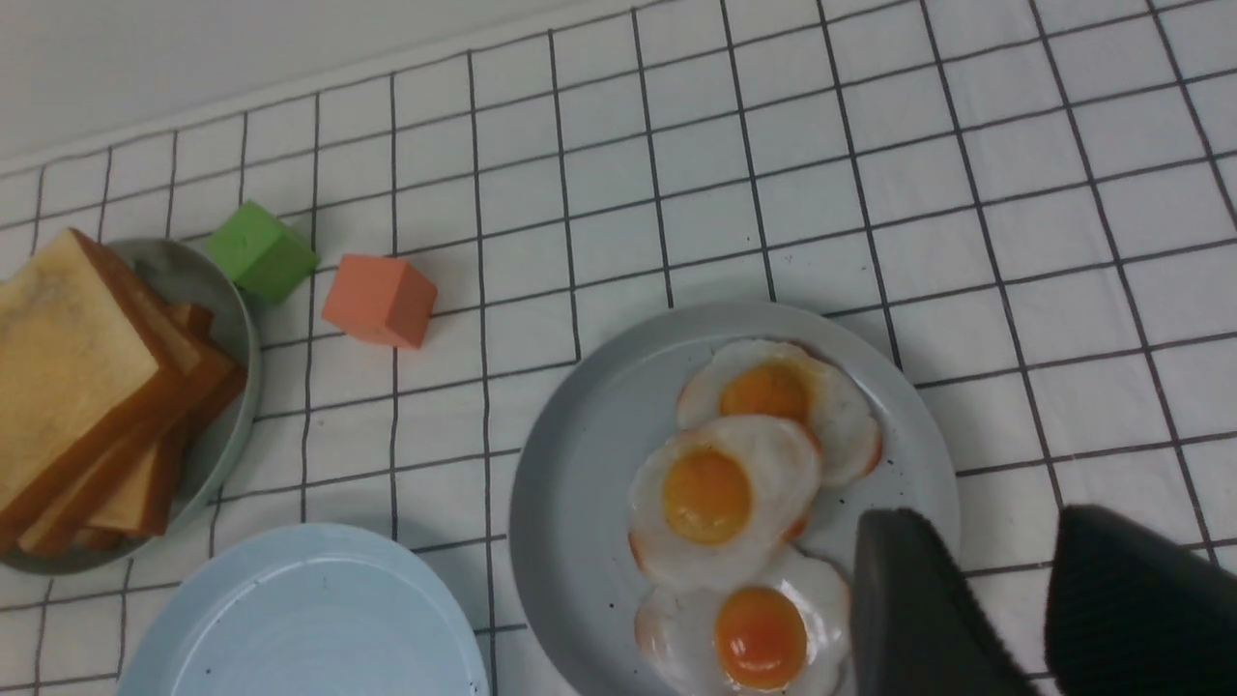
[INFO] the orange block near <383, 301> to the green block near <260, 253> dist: 80 mm
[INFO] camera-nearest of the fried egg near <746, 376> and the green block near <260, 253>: the fried egg
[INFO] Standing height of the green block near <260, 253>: 35 mm
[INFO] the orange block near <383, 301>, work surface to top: 35 mm
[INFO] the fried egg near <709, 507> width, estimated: 77 mm
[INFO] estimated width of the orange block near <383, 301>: 48 mm
